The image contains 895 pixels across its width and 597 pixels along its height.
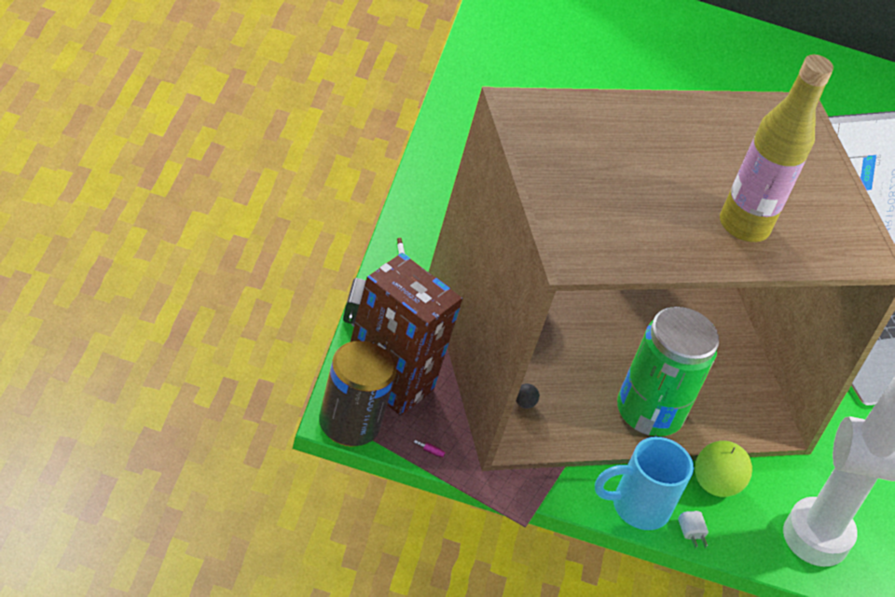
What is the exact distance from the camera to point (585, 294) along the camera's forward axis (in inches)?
89.08

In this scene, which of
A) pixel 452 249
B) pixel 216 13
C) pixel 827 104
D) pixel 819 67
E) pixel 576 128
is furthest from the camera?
pixel 216 13

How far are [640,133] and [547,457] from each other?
397 mm

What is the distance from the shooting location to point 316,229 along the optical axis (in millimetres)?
3576

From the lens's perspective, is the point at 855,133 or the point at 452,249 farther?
the point at 855,133

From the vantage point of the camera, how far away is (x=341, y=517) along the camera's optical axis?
10.149 ft

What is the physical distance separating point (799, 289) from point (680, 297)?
0.608 feet

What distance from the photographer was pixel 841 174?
2.04 m

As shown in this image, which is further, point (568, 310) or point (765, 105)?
point (568, 310)

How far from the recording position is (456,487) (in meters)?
2.01

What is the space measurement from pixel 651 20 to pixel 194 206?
3.926 ft

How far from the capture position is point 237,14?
4.00 metres

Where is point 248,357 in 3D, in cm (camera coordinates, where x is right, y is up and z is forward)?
(-37.9, -11.3, 330.1)

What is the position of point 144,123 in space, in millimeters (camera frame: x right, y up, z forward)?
(-643, 371, 3684)

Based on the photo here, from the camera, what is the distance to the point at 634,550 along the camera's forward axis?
2026 mm

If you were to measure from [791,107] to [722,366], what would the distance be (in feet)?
1.66

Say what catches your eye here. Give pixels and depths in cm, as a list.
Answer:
- bottle (776,157): 183.5 cm
- plug (432,449): 203.3 cm

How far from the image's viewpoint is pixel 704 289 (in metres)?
2.32
